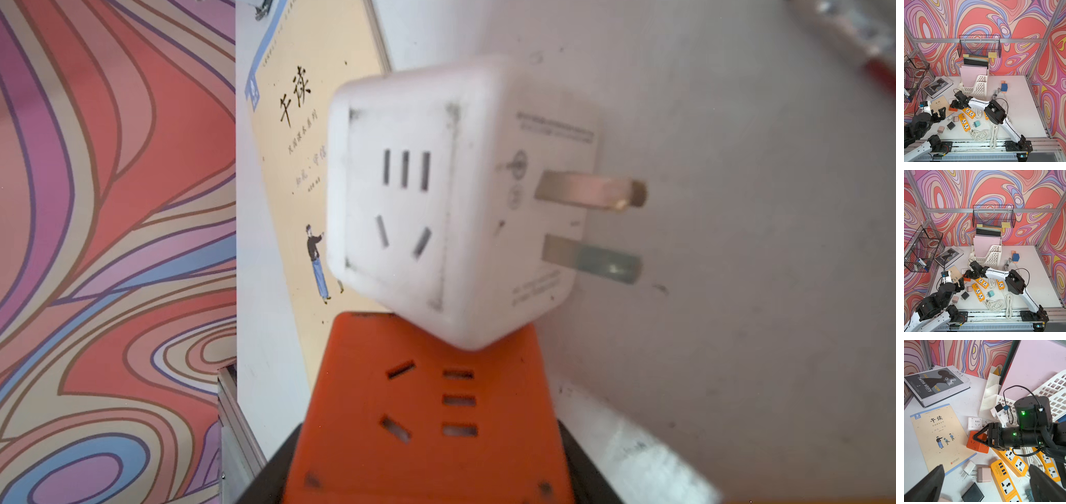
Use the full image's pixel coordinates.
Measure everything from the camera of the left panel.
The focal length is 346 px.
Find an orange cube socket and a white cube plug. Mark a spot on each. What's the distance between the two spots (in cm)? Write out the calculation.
Orange cube socket: pixel (430, 416), depth ≈ 7.3 cm
White cube plug: pixel (430, 203), depth ≈ 7.6 cm
Gap across the image ≈ 4.2 cm
Depth gap = 7.6 - 7.3 = 0.3 cm
Straight-line distance = √(gap across the image² + depth gap²) = √(4.2² + 0.3²) = 4.2 cm
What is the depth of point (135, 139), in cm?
32.3
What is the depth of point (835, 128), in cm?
6.9
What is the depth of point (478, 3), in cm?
12.3
